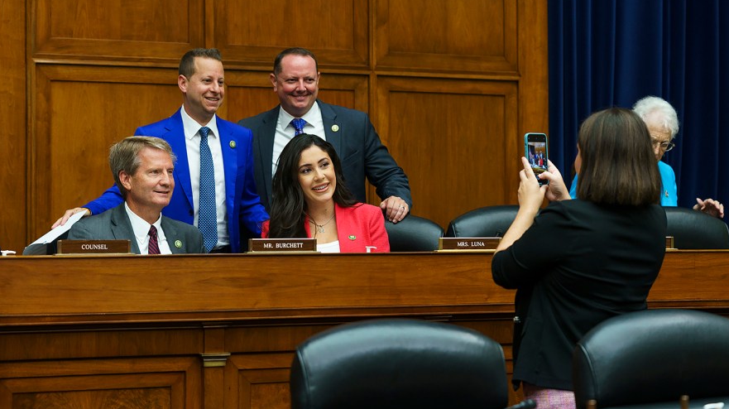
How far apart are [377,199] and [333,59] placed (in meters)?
0.82

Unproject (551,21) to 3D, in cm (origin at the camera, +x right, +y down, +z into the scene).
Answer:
(113, -111, 580)

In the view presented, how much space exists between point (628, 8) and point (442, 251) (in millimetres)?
3382

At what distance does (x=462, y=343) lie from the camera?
185 centimetres

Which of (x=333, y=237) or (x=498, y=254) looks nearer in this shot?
(x=498, y=254)

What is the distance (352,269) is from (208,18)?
2.46m

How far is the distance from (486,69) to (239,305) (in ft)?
9.82

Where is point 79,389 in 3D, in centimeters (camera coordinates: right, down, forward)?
(-85, 55, 287)

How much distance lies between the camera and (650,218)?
2351 millimetres

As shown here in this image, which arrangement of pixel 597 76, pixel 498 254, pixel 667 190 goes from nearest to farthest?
pixel 498 254, pixel 667 190, pixel 597 76

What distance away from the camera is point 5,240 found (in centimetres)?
482

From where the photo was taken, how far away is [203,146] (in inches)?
160

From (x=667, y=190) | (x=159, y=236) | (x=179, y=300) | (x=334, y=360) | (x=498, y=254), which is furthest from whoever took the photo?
(x=667, y=190)

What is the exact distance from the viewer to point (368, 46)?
5378 millimetres

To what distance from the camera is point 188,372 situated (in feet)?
9.73

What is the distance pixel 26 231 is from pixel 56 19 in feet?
3.60

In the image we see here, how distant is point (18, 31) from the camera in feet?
16.0

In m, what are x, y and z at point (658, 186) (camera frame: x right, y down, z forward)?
(0.71, -0.04, 2.31)

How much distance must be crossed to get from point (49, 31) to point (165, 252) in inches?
79.0

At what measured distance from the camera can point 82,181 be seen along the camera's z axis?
4924 millimetres

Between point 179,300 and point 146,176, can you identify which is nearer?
point 179,300

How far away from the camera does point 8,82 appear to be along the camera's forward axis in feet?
15.9

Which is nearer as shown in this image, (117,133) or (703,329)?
(703,329)
